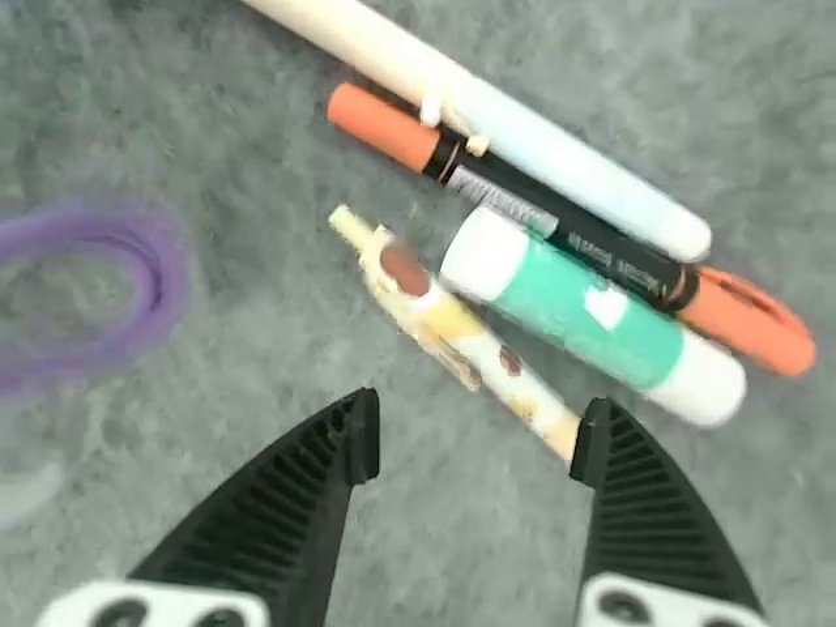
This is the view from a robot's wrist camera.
(1) Would the fat round teal-and-white tube sit on the left once the photo is rotated through 180 degrees?
Solution: yes
(2) Tap the fat round teal-and-white tube on its left side, camera view. Does the fat round teal-and-white tube end up farther or closer, relative to the thin cream spotted pen at x=451, y=328?
Solution: farther
